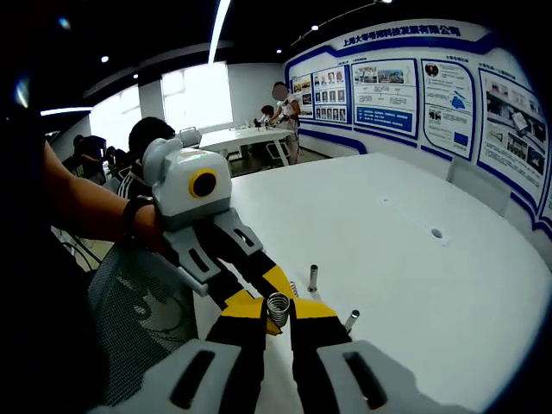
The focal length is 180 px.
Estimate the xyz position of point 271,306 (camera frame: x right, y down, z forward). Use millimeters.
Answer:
(-5, 62, 110)

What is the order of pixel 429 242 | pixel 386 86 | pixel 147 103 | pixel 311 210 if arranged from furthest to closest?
1. pixel 147 103
2. pixel 386 86
3. pixel 311 210
4. pixel 429 242

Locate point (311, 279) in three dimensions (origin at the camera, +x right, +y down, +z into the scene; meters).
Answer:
(0.052, 0.107, 0.276)

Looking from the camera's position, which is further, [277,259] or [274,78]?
[274,78]

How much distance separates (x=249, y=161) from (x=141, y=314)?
3.607 meters

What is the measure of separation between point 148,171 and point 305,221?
393 mm

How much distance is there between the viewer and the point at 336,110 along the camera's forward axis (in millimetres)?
2798

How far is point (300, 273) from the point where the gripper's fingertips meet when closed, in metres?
0.212

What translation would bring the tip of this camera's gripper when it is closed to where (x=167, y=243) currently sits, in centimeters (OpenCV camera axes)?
(-10.5, -3.4, 1.6)

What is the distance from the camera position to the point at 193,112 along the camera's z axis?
364.4 centimetres

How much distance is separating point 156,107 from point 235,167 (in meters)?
2.787

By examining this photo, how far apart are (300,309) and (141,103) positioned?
17.219 feet

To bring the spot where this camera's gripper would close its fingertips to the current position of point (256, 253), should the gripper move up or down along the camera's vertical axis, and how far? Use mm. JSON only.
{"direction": "up", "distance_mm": 24}

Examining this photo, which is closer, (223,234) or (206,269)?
(206,269)

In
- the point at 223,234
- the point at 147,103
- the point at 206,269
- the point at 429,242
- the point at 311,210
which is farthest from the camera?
the point at 147,103

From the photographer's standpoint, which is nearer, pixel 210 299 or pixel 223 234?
pixel 223 234

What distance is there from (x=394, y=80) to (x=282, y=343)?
271.1cm

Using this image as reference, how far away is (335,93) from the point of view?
2.622 meters

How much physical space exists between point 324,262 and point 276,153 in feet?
7.741

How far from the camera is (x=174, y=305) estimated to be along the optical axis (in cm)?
25.7

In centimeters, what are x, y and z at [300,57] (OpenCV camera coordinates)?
(48.2, -354.5, 298.2)

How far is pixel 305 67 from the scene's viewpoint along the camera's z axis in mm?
3012

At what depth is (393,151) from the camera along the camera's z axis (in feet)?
6.702

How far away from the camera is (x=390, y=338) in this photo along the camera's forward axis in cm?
18.8

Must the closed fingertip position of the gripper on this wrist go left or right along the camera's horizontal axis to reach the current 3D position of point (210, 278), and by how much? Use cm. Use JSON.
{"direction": "left", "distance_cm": 5.8}

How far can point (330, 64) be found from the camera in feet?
7.743

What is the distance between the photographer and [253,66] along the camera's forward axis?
11.605 ft
